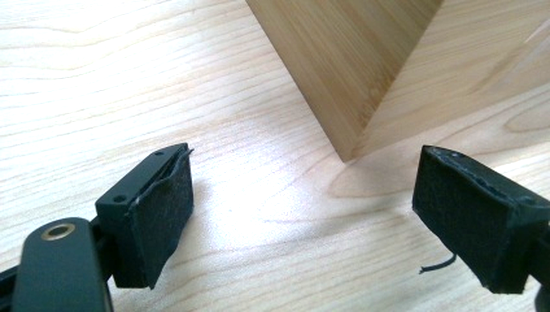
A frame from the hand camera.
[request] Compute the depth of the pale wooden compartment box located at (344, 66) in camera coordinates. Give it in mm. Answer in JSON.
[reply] {"value_mm": 89}
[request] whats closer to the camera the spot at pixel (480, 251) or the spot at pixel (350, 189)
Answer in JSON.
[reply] {"value": "spot at pixel (480, 251)"}
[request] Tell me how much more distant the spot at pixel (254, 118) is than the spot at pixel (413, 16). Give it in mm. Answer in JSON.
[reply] {"value_mm": 61}
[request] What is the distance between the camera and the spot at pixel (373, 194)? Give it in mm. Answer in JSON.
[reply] {"value_mm": 107}
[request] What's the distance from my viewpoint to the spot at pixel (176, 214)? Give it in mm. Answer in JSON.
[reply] {"value_mm": 79}
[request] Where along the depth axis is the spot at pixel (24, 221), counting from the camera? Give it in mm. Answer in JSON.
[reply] {"value_mm": 95}
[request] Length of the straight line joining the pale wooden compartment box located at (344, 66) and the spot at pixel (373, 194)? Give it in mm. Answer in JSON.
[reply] {"value_mm": 49}
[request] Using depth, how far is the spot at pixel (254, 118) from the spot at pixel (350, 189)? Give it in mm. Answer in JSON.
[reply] {"value_mm": 49}
